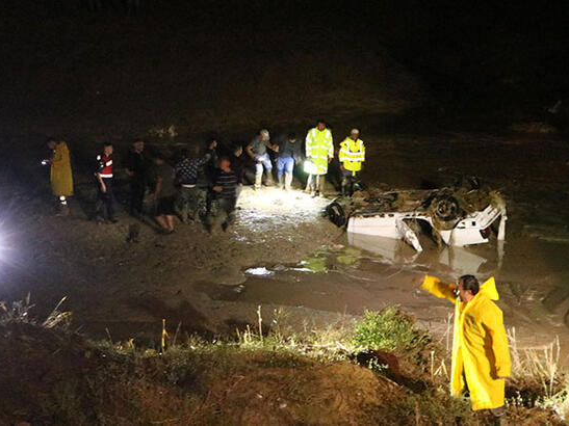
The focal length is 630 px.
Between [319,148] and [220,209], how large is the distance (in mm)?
2917

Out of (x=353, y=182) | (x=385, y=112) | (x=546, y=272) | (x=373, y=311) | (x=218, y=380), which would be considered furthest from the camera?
(x=385, y=112)

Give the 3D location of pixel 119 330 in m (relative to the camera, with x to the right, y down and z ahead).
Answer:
(-2.26, 1.61, 8.55)

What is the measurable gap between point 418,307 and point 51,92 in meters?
21.9

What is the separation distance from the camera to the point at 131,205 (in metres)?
13.4

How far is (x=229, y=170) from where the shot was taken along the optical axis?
40.9 feet

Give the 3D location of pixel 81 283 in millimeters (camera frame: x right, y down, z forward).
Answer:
(-3255, 1127, 10031)

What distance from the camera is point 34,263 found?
10.7 metres

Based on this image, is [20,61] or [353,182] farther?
[20,61]

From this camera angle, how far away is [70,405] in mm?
4981

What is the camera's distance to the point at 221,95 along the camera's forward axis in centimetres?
2842

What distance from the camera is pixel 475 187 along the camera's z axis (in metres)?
13.9

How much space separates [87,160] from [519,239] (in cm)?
1166

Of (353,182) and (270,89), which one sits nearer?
(353,182)

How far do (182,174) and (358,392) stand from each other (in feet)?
23.6

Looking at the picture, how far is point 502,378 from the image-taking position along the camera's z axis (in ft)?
19.0

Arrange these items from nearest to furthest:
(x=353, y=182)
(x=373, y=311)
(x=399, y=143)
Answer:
(x=373, y=311), (x=353, y=182), (x=399, y=143)

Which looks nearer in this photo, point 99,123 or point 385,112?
point 99,123

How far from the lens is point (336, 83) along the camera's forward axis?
103ft

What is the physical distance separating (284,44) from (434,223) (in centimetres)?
2505

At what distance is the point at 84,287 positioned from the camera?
9878 millimetres

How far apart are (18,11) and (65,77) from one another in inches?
406

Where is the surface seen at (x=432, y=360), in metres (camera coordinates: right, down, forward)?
(1.60, 1.60, 6.95)
